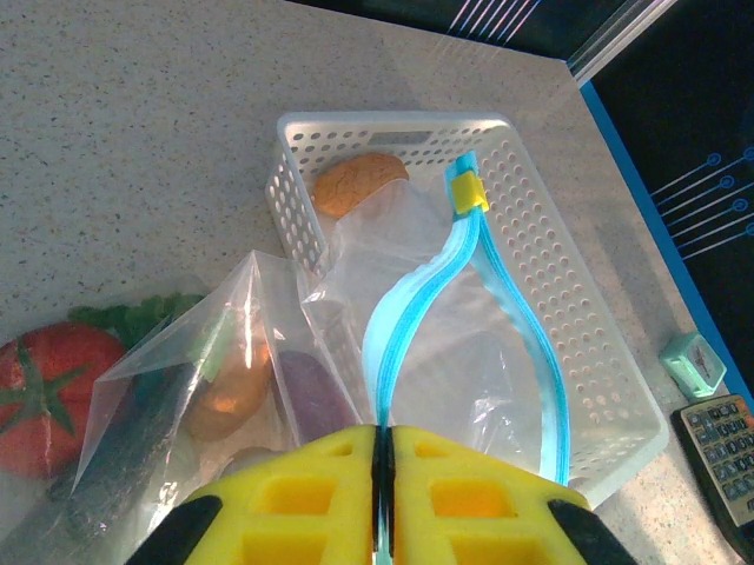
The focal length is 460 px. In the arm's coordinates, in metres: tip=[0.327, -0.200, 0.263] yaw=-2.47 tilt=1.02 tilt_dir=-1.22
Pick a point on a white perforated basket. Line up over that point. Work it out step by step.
White perforated basket: at (619, 429)
Where the gripper would land: (203, 491)
Error right in the picture ≈ 0.346 m
Error up in the picture ≈ 0.059 m
Picture right, in the arm's axes = (cos(yaw), sin(yaw)) = (cos(-2.47), sin(-2.47)) = (-0.783, -0.622)
Picture up, in the arm's axes = (-sin(yaw), cos(yaw)) = (0.622, -0.783)
Move = error right × picture right + error up × picture up = 0.346 × (-0.783, -0.622) + 0.059 × (0.622, -0.783) = (-0.234, -0.261) m
Goal = tip + move = (0.327, -0.200) + (-0.234, -0.261) = (0.093, -0.461) m
Length of the move = √((-0.234)² + (-0.261)²) = 0.351 m
Lined up already (within 0.02 m)? 0.351 ≥ 0.02, so no
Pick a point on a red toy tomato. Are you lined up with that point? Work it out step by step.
Red toy tomato: at (51, 365)
Where the gripper would land: (203, 491)
Error right in the picture ≈ -0.099 m
Error up in the picture ≈ 0.061 m
Picture right, in the arm's axes = (cos(yaw), sin(yaw)) = (cos(-2.47), sin(-2.47)) = (-0.783, -0.622)
Picture up, in the arm's axes = (-sin(yaw), cos(yaw)) = (0.622, -0.783)
Move = error right × picture right + error up × picture up = -0.099 × (-0.783, -0.622) + 0.061 × (0.622, -0.783) = (0.115, 0.014) m
Goal = tip + move = (0.327, -0.200) + (0.115, 0.014) = (0.442, -0.186) m
Length of the move = √(0.115² + 0.014²) = 0.116 m
Lined up (within 0.02 m)? 0.116 ≥ 0.02, so no
